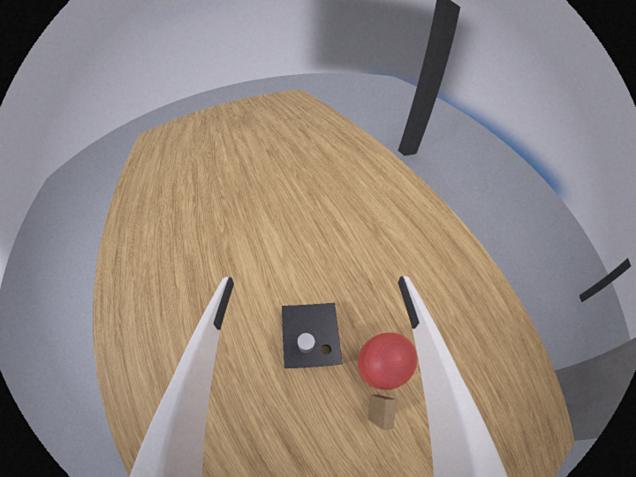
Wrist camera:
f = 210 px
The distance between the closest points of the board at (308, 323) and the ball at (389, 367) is 1.7cm.
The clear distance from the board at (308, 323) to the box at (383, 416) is 5.5cm.
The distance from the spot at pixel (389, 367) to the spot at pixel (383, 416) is 5.3cm.
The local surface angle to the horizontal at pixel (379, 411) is 90 degrees.
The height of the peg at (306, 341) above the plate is 4.3cm.
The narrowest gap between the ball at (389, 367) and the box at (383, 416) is 0.8cm.
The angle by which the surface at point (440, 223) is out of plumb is 90 degrees.
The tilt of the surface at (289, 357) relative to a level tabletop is 0 degrees.
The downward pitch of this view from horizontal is 55 degrees.
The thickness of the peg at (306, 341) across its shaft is 1.6cm.
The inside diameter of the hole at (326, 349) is 1.2cm.
